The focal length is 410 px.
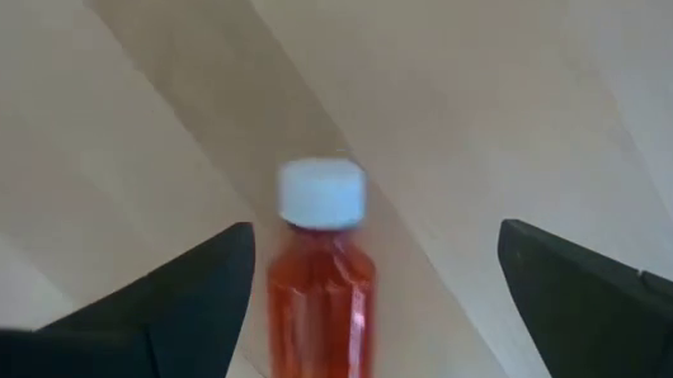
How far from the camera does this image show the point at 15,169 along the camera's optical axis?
0.156 metres

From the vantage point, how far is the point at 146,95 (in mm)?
148

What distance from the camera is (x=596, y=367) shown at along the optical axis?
2.70 inches

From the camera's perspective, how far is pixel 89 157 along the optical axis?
15.5 centimetres

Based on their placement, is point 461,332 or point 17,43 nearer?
point 17,43

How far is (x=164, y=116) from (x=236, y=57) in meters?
0.035

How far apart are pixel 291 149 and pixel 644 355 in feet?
0.393

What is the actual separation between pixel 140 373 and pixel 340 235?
4.04 inches

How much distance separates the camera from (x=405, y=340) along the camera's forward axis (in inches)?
7.30

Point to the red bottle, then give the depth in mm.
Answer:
[320, 289], 138 mm

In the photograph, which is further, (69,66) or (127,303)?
(69,66)

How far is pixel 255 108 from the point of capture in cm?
15.1

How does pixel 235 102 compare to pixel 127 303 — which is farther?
pixel 235 102

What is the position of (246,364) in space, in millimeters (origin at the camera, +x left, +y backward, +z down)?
(41, -188, 79)

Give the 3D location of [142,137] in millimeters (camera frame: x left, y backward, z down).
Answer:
(72, -153, -19)

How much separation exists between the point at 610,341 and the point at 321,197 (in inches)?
3.95

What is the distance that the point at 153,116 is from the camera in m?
0.151

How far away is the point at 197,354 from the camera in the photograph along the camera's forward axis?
75 millimetres
